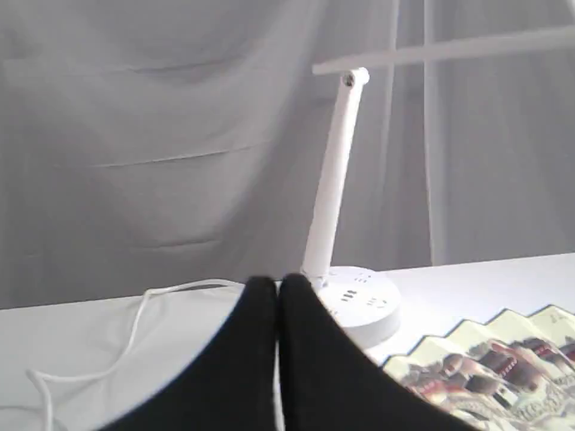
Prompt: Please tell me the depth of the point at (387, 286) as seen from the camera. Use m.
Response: 0.71 m or so.

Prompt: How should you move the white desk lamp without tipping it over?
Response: Grip it low by its round base or lower stem and move it slowly, keeping it upright and its cord free.

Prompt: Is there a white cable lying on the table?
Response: Yes, there is.

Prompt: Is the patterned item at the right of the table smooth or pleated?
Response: It is pleated, with zigzag folds along its edge.

